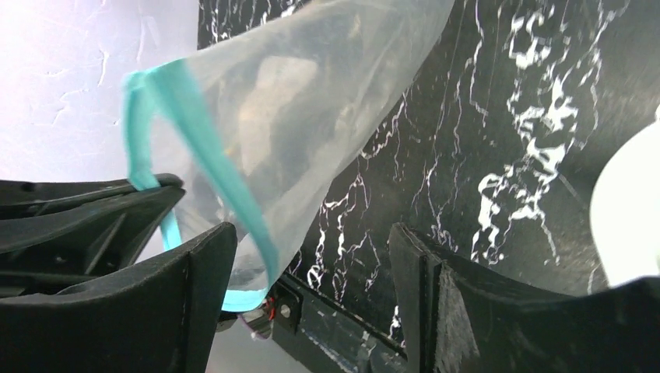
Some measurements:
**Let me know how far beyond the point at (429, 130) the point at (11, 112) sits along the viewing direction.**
Something like 6.7 inches.

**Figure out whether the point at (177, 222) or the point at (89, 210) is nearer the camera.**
The point at (89, 210) is nearer.

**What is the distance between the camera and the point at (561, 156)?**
The point at (561, 156) sits about 10.3 inches away.

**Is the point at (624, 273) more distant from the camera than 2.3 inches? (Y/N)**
Y

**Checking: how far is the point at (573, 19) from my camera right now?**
About 9.8 inches from the camera.

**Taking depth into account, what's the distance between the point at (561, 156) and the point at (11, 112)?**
Around 28.1 inches.

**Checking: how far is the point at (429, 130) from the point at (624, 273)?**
~8.8 inches

